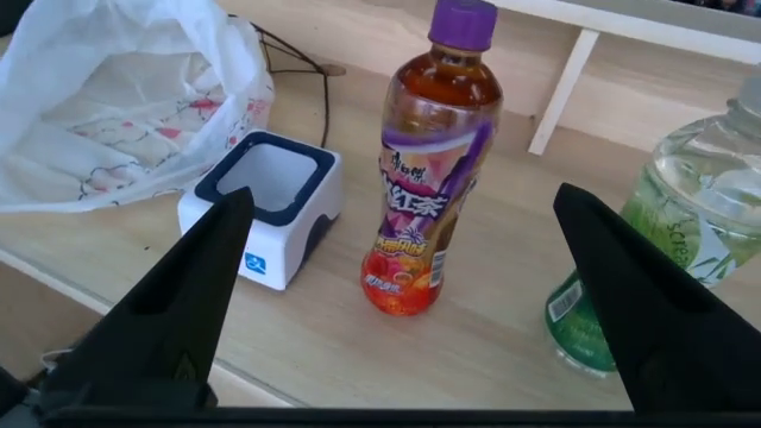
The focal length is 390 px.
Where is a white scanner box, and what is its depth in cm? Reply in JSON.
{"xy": [264, 205], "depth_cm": 30.3}
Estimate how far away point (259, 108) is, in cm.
46.5
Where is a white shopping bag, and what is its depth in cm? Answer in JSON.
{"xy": [113, 101], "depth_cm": 50.3}
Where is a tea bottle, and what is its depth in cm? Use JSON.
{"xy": [429, 167], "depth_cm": 20.5}
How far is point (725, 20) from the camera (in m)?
0.40
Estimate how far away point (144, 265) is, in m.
0.33
